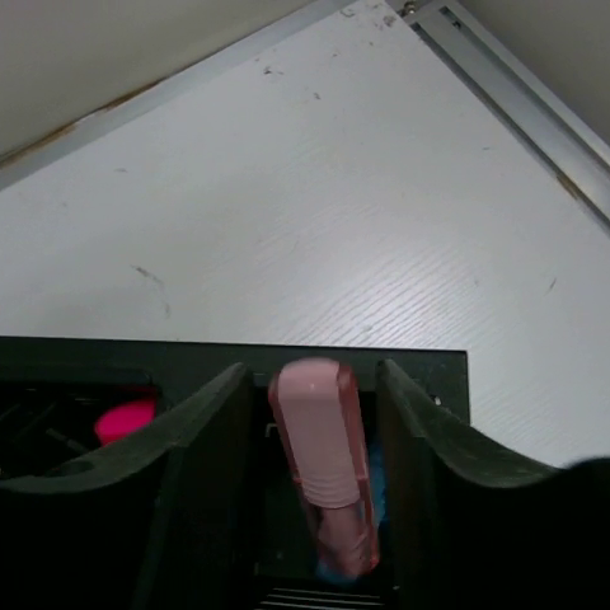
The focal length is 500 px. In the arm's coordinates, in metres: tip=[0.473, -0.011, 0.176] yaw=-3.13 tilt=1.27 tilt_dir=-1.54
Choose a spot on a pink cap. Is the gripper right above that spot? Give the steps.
Pink cap: pixel (127, 418)
Going straight down, the gripper lands at: (314, 373)
Offset right in the image ≈ -0.070 m
Offset up in the image ≈ -0.007 m
Image right, in the arm's axes = (cos(yaw), sin(yaw)) = (cos(-3.13), sin(-3.13)) = (-1.000, -0.012)
Image up, in the arm's axes = (-sin(yaw), cos(yaw)) = (0.012, -1.000)
Move = offset right × image right + offset up × image up = -0.070 × (-1.000, -0.012) + (-0.007) × (0.012, -1.000) = (0.070, 0.008) m
New position = tip + move = (0.473, -0.011) + (0.070, 0.008) = (0.543, -0.003) m
Distance to move = √(0.070² + 0.008²) = 0.070 m
Lined up (within 0.02 m)? 0.070 ≥ 0.02, so no
